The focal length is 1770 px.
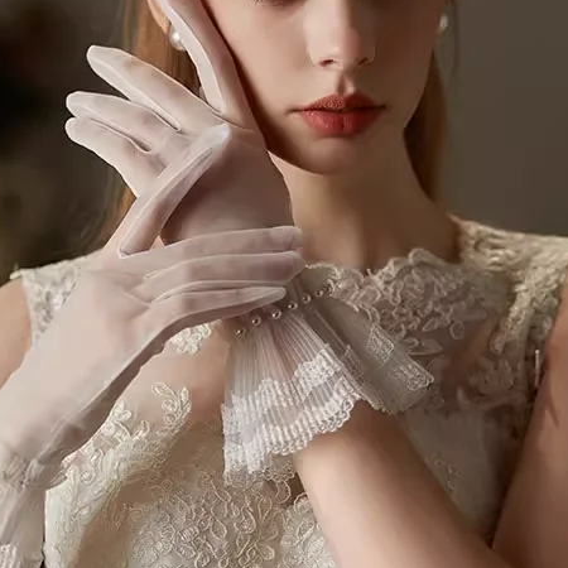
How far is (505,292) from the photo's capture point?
136 centimetres

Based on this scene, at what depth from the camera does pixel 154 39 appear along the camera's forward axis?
136cm

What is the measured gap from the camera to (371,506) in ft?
3.66

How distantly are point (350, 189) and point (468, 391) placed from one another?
17 cm

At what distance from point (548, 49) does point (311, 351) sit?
2.16 metres

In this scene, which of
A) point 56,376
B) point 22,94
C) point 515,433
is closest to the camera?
point 56,376

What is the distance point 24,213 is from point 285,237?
6.23ft

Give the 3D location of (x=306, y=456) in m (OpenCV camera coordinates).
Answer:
(0.01, 0.11, 1.14)

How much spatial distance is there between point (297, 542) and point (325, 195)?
0.26m

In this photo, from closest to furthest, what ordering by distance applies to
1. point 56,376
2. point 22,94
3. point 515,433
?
1. point 56,376
2. point 515,433
3. point 22,94

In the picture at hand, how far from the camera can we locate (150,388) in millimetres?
1299

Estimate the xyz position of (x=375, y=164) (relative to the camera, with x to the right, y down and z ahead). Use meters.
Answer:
(0.07, -0.09, 1.32)

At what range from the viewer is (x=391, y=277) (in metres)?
1.32

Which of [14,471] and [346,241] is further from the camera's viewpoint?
[346,241]

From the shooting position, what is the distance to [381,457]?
1126 millimetres

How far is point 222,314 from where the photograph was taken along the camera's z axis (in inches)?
43.3

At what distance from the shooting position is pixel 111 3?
307 cm

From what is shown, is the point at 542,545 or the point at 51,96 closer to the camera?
the point at 542,545

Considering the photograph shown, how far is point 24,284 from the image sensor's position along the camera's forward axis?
4.53 feet

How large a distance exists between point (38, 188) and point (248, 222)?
1.89m

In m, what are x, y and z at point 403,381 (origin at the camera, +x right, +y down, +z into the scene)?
(0.08, 0.06, 1.16)

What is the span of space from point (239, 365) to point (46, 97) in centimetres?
199

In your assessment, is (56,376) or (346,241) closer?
(56,376)
